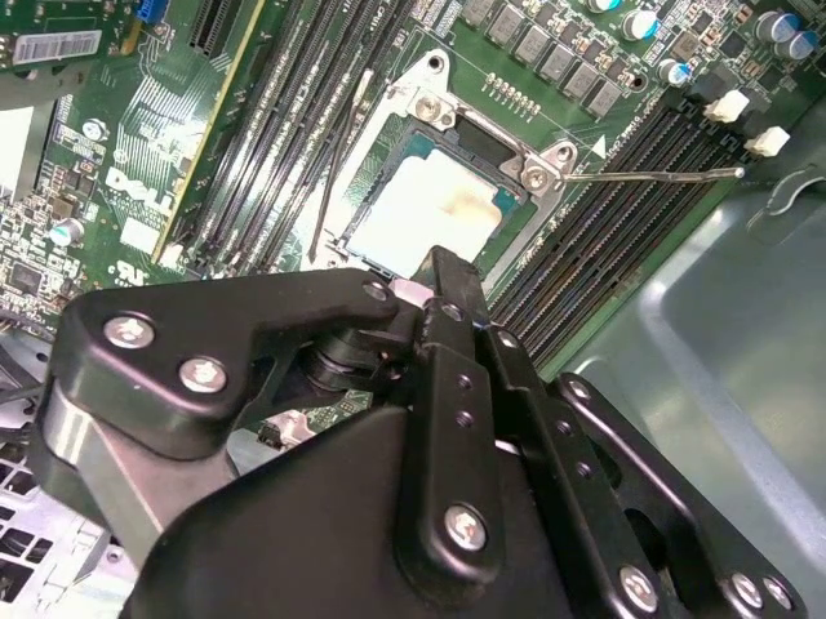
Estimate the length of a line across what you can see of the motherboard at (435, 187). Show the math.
Actual span ~ 27.0 cm
Edge pixels: (34, 187), (731, 187)
Span in pixels = 731 - 34 = 697 px
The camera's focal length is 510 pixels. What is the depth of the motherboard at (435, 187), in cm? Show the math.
Distance from the camera = focal length * actual span / span in pixels = 510 * 27.0 / 697 = 19.8 cm
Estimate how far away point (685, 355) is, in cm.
18.2
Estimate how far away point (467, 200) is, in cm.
19.0
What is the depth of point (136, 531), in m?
0.062
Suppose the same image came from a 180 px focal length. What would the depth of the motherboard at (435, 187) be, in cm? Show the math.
Distance from the camera = focal length * actual span / span in pixels = 180 * 27.0 / 697 = 7.0 cm
